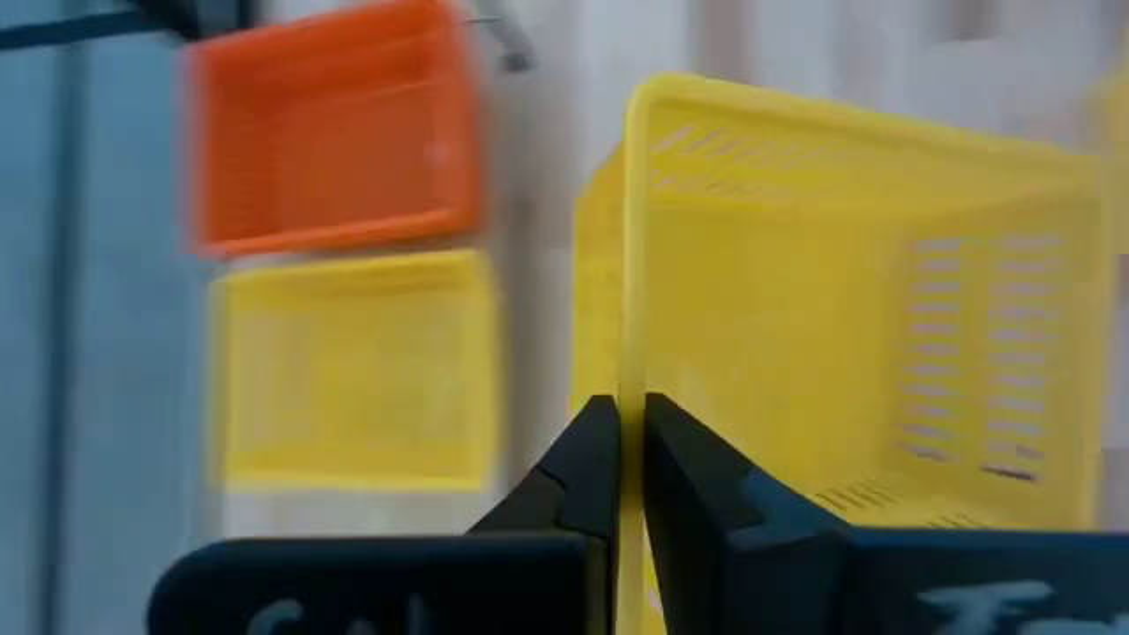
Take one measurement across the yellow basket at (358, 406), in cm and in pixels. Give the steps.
Physical size ≈ 15.6 cm
Edges: (219, 370), (498, 370)
Size in the image = 498 - 219 = 279 px
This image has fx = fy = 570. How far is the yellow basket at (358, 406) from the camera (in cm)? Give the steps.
Distance = focal length * physical size / size in the image = 570 * 15.6 / 279 = 31.9 cm
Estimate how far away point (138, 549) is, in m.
1.487
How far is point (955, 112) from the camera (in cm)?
32.0
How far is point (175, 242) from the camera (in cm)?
150.0
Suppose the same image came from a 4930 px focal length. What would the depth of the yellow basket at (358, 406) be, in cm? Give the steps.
Distance = focal length * physical size / size in the image = 4930 * 15.6 / 279 = 275.7 cm
